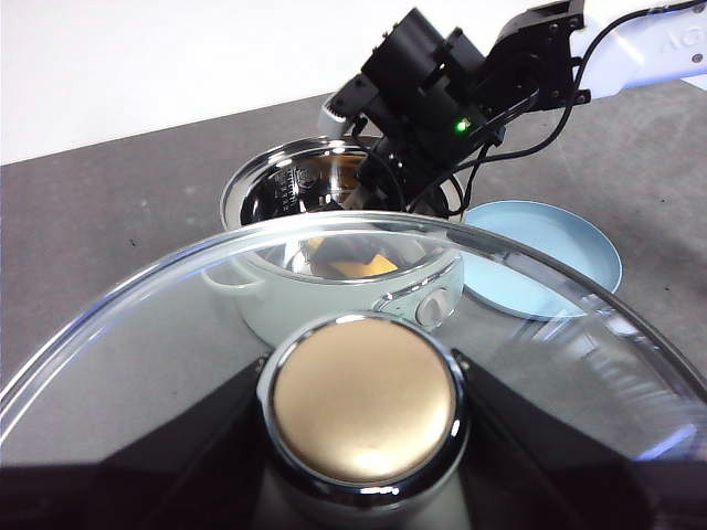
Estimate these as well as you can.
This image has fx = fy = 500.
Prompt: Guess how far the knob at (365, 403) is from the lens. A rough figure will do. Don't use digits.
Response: Ninety-two millimetres

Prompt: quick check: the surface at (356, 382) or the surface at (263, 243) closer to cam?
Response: The surface at (356, 382)

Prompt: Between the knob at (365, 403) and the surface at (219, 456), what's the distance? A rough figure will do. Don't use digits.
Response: Twenty-seven millimetres

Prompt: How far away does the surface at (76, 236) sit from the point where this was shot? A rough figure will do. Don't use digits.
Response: Six hundred fifty-three millimetres

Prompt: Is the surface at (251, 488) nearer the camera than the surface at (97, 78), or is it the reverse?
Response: The surface at (251, 488)

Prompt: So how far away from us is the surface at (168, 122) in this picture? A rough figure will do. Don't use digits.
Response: Eight hundred fifty-eight millimetres

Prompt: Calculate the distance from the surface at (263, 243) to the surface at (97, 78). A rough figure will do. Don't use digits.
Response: Seven hundred twenty-six millimetres

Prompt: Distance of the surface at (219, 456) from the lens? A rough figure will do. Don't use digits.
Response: Eighty-eight millimetres

